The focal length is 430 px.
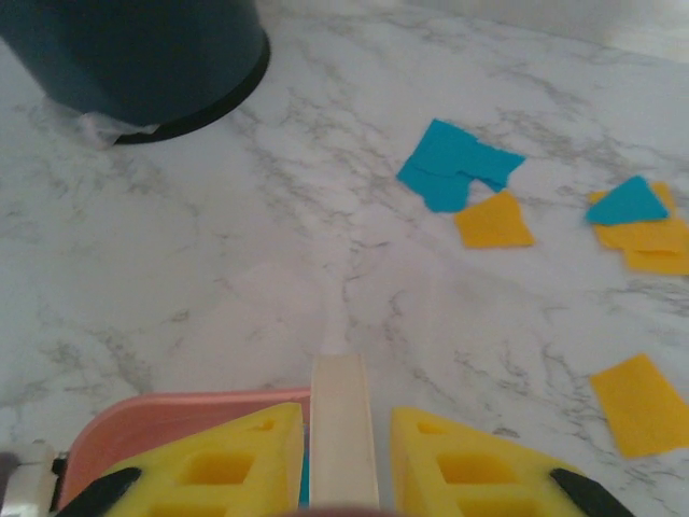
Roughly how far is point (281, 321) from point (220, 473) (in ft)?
0.73

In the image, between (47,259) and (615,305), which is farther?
(47,259)

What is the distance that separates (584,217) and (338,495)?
1.013 ft

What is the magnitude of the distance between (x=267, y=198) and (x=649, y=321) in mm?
287

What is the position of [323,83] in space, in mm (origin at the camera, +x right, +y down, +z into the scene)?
(-21, -178, 421)

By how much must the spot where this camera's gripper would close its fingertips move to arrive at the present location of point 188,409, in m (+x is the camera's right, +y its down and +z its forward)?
(-0.094, 0.053, 0.161)

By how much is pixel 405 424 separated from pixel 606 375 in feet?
0.77

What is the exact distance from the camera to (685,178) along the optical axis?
0.33m

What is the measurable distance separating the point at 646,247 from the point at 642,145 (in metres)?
0.10

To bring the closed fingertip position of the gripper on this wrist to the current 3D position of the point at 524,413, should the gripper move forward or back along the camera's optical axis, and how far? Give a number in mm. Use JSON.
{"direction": "forward", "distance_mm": 156}

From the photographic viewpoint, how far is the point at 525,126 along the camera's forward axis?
1.208ft

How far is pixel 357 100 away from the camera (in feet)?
1.32

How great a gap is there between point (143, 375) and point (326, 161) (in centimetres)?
21.9

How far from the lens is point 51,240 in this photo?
345 mm

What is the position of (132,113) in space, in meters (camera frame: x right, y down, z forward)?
(-0.186, -0.130, 0.370)

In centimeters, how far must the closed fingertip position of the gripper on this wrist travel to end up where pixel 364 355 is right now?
18.4

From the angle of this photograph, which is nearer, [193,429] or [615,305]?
[193,429]

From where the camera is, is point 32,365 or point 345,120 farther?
point 345,120

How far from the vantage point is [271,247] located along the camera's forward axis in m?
0.32

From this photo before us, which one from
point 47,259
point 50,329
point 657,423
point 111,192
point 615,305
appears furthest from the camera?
point 111,192

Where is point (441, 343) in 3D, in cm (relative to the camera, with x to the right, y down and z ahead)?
(6.3, 5.3, 27.5)

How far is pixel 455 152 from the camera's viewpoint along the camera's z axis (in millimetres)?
356

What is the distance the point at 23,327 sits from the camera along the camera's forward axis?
1.000ft

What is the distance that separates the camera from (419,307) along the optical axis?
28.9 centimetres

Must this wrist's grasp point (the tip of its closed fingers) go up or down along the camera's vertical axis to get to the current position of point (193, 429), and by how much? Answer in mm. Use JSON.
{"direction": "down", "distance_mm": 65}

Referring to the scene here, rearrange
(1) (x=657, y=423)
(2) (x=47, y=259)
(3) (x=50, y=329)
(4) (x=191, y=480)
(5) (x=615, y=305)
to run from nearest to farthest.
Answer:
(4) (x=191, y=480) < (1) (x=657, y=423) < (5) (x=615, y=305) < (3) (x=50, y=329) < (2) (x=47, y=259)

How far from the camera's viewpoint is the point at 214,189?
0.36m
